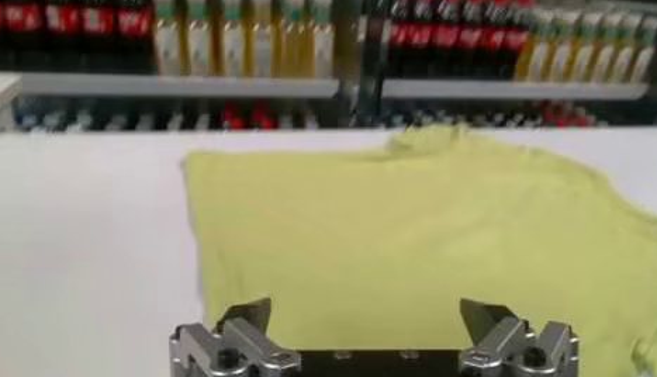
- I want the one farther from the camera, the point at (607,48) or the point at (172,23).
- the point at (607,48)
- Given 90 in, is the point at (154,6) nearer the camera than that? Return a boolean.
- true
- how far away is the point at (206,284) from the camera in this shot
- 14.3 in
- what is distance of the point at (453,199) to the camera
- 20.7 in
